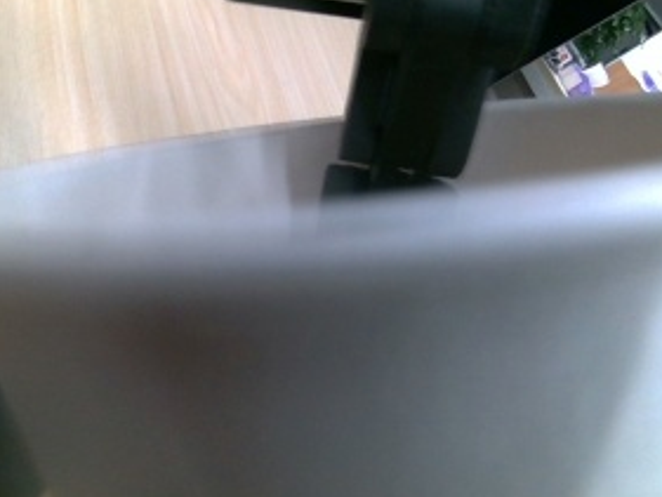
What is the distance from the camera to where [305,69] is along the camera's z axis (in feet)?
1.286

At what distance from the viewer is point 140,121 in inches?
8.52

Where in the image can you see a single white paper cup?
(300, 363)

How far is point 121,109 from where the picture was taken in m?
0.211

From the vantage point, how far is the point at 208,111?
0.859 ft

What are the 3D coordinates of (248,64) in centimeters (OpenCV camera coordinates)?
(-5.3, -11.7, 32.4)

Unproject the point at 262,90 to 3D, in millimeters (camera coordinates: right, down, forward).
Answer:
(-44, -99, 320)

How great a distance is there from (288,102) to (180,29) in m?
0.088

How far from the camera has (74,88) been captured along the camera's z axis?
0.194 meters

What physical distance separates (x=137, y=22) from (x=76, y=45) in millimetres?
53

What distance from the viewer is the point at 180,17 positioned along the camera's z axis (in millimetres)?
285

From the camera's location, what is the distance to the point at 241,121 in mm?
283

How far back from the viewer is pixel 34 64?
18.3cm
